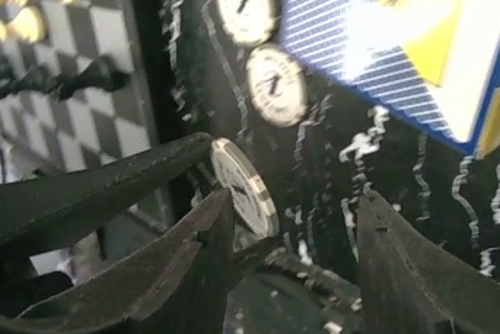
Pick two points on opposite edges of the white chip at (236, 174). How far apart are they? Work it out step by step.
Real size ≈ 3.8 cm
Opposite edges: (216, 141), (273, 234)
Size in the image = √((273 − 216)² + (234 − 141)²) = 109 px
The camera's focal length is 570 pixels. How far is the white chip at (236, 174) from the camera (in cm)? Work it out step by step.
Depth = focal length × real size ÷ size in the image = 570 × 3.8 ÷ 109 = 19.9 cm
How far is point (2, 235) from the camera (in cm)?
16.2
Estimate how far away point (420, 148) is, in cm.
22.1
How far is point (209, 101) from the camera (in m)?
0.318
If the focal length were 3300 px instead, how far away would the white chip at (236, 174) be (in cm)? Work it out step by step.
Depth = focal length × real size ÷ size in the image = 3300 × 3.8 ÷ 109 = 115.0 cm
